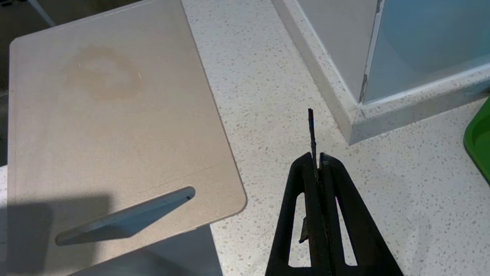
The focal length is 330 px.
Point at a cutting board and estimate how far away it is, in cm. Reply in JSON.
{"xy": [110, 139], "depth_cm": 39.5}
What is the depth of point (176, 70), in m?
0.44
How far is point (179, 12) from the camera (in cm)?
49.4
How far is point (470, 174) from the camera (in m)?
0.36
